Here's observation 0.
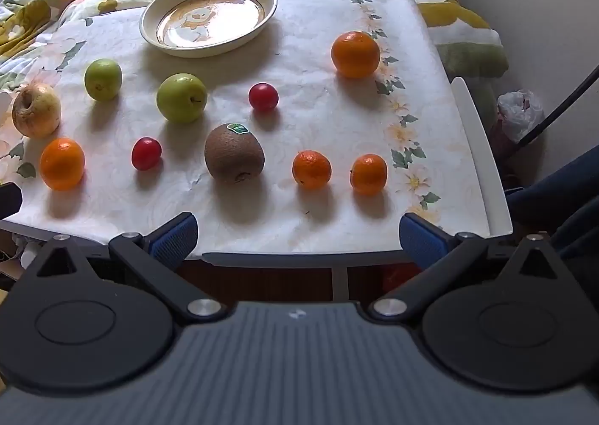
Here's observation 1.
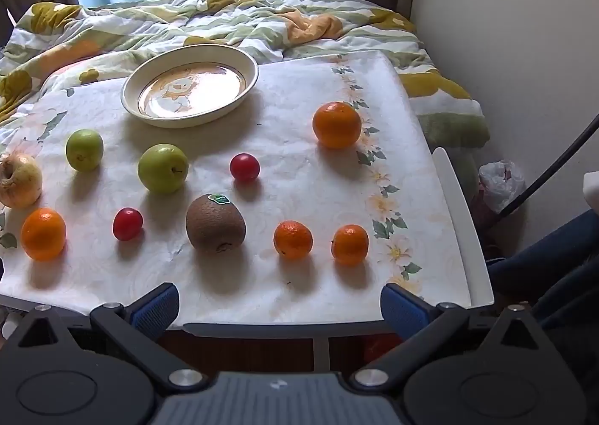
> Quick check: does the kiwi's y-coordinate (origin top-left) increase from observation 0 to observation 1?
yes
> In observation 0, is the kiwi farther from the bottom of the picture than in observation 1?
yes
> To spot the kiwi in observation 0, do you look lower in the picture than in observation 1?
no
